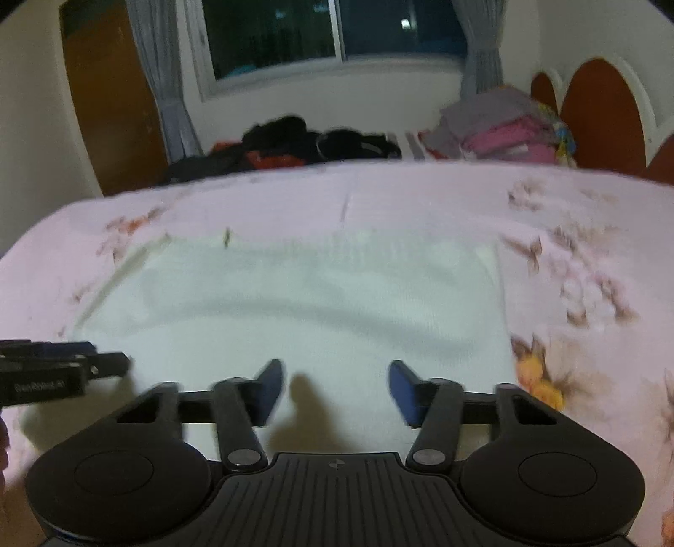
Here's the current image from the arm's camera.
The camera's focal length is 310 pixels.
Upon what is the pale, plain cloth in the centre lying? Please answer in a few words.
On a floral-patterned cover
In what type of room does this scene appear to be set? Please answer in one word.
Bedroom
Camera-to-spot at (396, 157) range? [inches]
47.8 inches
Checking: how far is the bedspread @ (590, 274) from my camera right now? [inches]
8.9 inches
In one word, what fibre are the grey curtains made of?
Indeterminable
